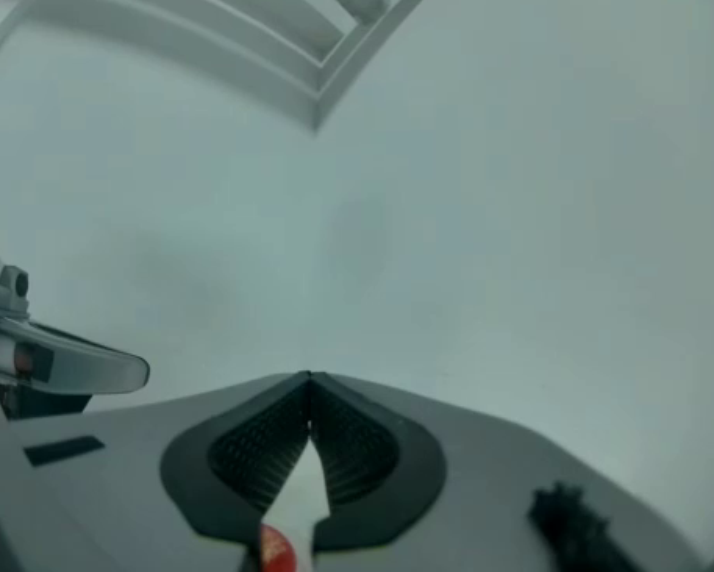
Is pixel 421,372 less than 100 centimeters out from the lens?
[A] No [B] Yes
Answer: B
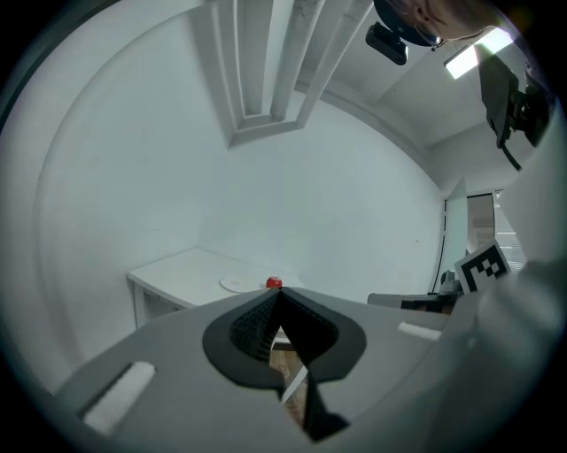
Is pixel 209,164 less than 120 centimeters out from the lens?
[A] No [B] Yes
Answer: B
